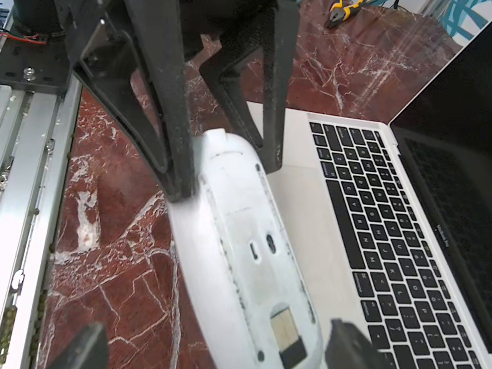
- side-to-side offset of the white plastic mouse near (x=247, y=291) from fingertips
Use mm.
- 10 millimeters to the right
- How far past the fingertips, in the pointing direction, is the white plastic mouse near (x=247, y=291) in mm?
- 30 millimeters
